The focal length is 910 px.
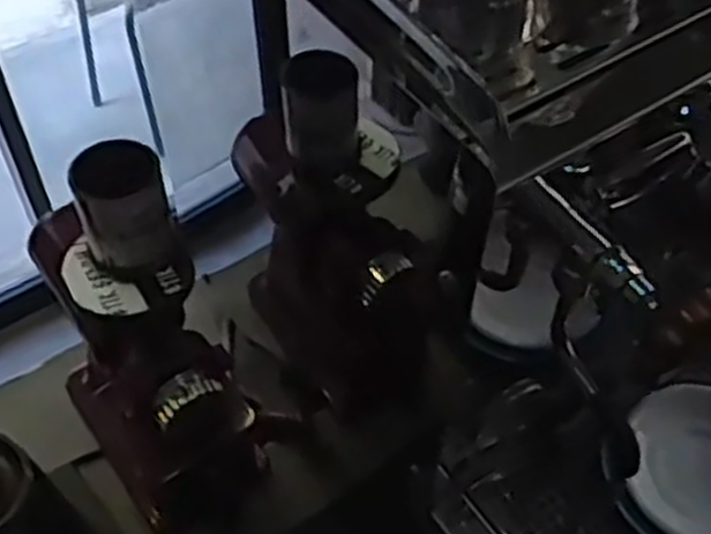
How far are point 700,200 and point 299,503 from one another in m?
0.48

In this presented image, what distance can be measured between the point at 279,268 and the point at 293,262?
1.61 inches

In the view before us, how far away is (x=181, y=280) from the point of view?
654 mm

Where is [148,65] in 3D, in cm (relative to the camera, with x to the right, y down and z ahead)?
(-24.2, -23.7, 108.8)

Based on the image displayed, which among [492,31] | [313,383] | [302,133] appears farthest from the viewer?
[313,383]

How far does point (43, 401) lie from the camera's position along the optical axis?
3.032 ft

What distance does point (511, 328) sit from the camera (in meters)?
0.75

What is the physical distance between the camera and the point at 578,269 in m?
0.46

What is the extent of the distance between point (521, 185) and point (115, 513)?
55.2 centimetres

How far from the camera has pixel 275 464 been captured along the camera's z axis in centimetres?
86.7

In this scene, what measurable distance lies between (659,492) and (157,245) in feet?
1.34

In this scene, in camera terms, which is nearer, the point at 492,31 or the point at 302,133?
the point at 492,31

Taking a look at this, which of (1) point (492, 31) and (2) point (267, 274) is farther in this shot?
(2) point (267, 274)

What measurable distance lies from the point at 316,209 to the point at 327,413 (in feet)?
0.79

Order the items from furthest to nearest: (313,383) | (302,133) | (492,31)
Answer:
1. (313,383)
2. (302,133)
3. (492,31)

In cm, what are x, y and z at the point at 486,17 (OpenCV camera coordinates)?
(6.0, -11.2, 41.1)

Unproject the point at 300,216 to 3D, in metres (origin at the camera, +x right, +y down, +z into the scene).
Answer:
(-0.044, -0.041, 0.747)

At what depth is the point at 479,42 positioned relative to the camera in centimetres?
41.6

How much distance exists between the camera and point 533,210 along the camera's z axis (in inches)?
18.42

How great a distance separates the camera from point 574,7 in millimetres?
482

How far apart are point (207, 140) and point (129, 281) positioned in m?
0.49

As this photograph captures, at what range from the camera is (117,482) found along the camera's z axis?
86.3cm
